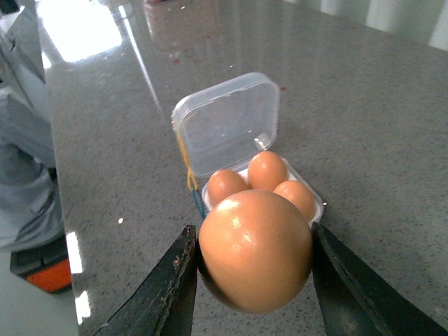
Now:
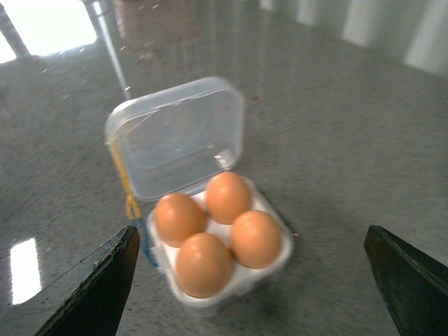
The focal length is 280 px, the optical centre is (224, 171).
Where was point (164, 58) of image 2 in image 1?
[196, 56]
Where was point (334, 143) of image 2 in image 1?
[359, 125]
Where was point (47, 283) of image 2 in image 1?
[124, 246]
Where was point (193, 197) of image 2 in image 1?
[238, 173]
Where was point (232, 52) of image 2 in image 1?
[259, 47]
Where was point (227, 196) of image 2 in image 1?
[267, 170]
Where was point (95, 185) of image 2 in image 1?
[150, 169]
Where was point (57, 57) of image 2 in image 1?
[102, 62]
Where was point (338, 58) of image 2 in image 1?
[362, 45]
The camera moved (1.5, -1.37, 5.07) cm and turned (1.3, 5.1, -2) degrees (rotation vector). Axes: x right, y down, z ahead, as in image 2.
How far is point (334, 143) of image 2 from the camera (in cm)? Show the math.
In image 1: (359, 125)
Lens distortion: small
With the camera's turn undone = (359, 125) rotated by (-1.3, -5.1, 2) degrees = (330, 137)
Parallax in y = 137 − 143 = -6 px, too small to triangulate
Estimated depth ≈ 34.7 cm
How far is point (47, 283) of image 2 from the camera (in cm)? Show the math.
In image 1: (124, 246)
Lens distortion: small
With the camera's turn undone = (124, 246) rotated by (-1.3, -5.1, 2) degrees = (91, 252)
Parallax in x = 91 − 47 = 44 px
Pixels from centre = 91 − 224 = -133 px
Depth = (focal length × move right − pixels from centre × move ahead) / parallax = (280 × 1.5 − (-133) × 5.07) / 44 = (420 − (-674.31)) / 44 = 1094.31 / 44 = 24.9 cm
